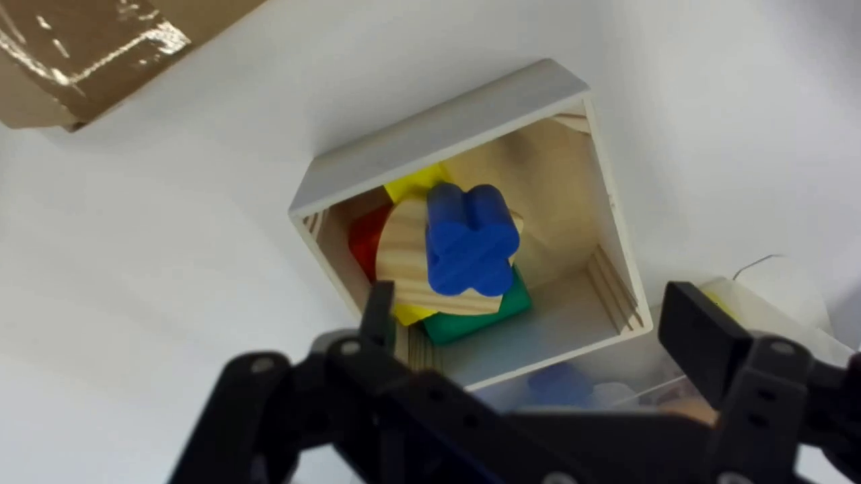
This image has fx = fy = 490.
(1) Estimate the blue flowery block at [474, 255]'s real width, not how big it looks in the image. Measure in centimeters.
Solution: ~4 cm
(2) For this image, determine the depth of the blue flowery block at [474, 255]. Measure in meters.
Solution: ~0.20 m
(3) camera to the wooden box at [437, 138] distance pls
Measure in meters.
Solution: ~0.21 m
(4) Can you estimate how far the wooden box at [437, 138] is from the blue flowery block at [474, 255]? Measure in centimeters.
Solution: ~5 cm
